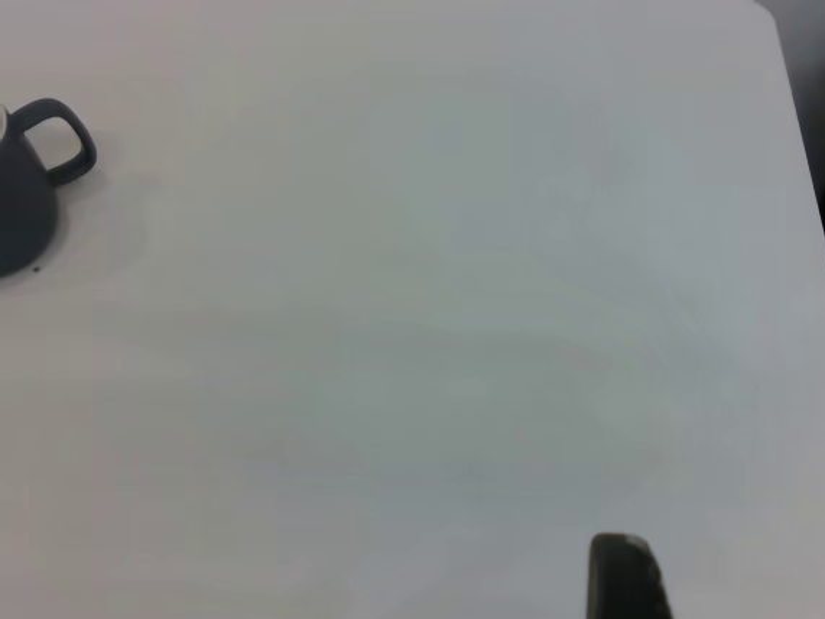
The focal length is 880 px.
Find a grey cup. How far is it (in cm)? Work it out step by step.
Pixel: (23, 181)
Endpoints: (48, 99), (48, 246)
Apparent size = 246 - 99 = 147 px
Real size ~ 8.8 cm
Depth = focal length * real size / apparent size = 880 * 8.8 / 147 = 52.7 cm
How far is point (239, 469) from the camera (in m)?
0.488
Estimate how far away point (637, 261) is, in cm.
57.6
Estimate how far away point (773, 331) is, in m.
0.553
